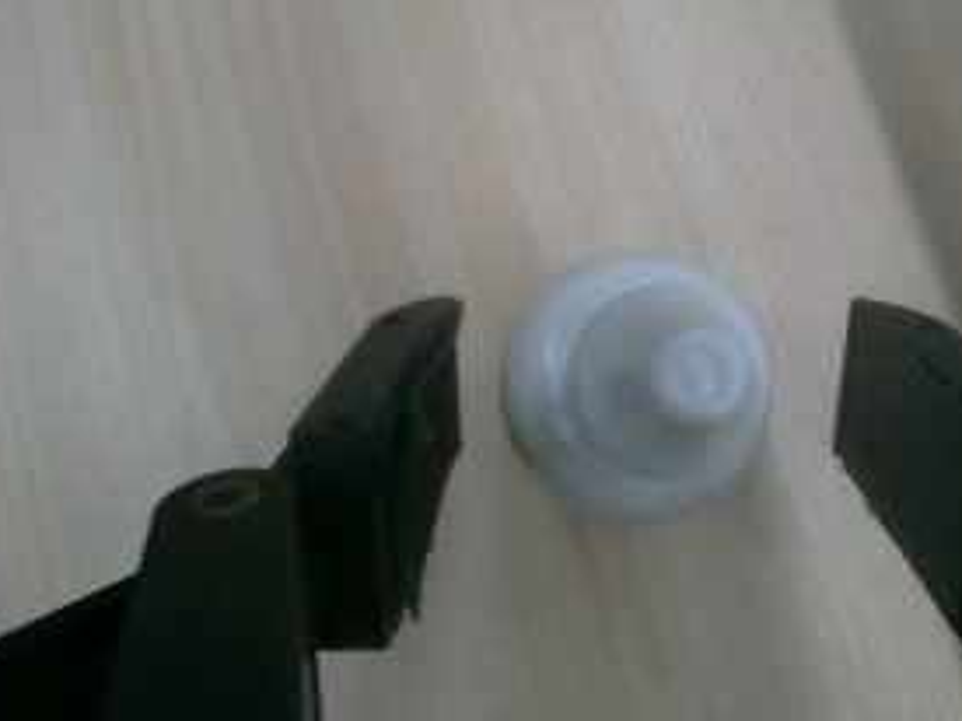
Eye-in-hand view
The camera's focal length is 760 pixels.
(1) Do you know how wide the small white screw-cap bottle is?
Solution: 46 mm
